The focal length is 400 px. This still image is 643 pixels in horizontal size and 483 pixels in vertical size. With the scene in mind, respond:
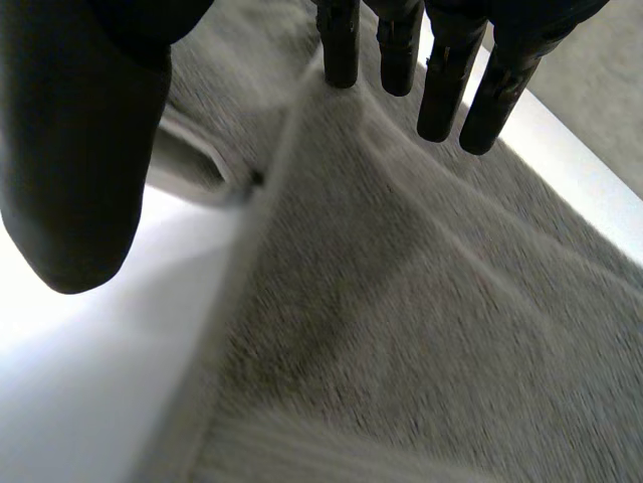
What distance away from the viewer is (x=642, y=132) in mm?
519

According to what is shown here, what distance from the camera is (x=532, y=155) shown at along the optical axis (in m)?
0.447

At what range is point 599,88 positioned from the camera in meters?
0.540

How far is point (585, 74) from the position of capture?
1.798ft

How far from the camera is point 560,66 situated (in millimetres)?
567

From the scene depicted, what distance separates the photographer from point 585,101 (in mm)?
555

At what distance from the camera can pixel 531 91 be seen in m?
0.598

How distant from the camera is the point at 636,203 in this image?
0.513 m

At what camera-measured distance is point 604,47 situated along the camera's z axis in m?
0.527
